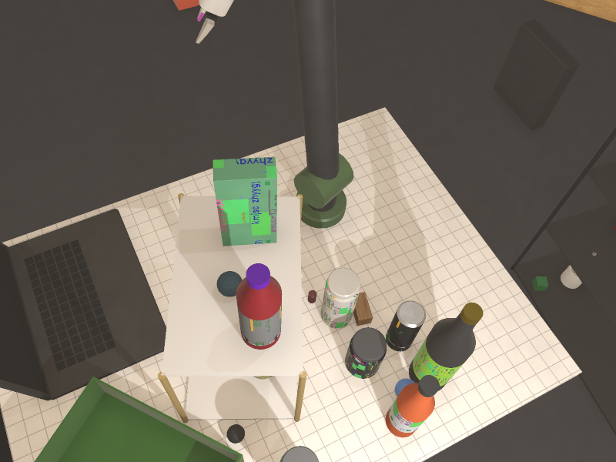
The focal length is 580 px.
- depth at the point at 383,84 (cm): 261
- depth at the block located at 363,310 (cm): 116
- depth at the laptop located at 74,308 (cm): 115
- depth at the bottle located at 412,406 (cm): 94
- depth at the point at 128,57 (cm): 262
